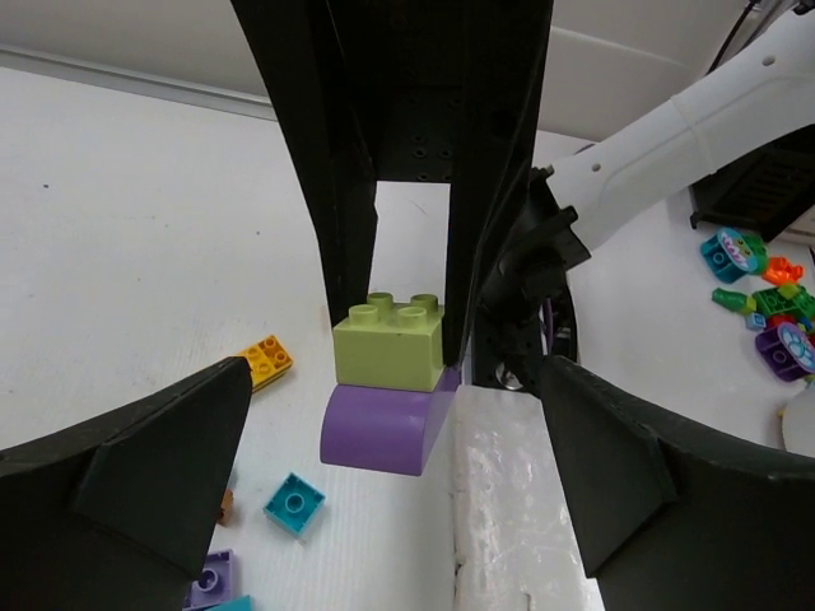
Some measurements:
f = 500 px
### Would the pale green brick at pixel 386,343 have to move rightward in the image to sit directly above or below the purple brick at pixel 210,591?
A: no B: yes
A

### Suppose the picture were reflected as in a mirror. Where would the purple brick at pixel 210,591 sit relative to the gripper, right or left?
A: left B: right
B

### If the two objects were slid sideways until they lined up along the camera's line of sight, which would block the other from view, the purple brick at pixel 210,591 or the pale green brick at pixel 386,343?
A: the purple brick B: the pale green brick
B

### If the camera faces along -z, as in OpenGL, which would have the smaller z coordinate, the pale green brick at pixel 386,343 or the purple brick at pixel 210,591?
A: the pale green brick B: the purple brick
B

